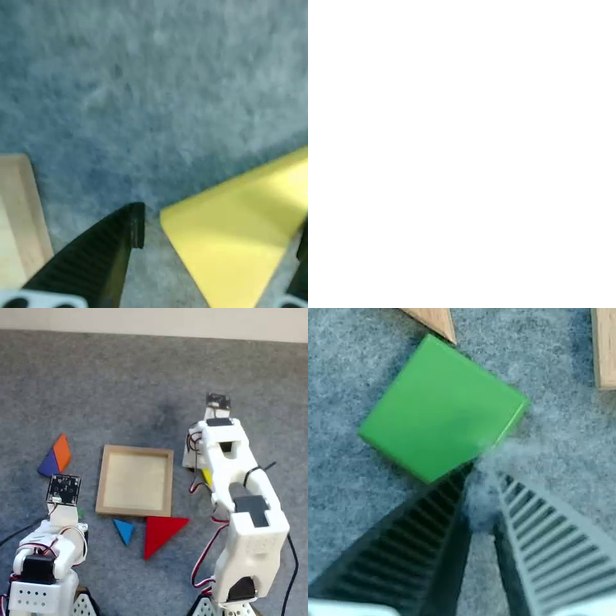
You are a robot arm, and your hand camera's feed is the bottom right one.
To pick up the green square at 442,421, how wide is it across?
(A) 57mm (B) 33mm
(B) 33mm
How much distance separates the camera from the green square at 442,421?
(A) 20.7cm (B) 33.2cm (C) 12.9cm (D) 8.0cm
(C) 12.9cm
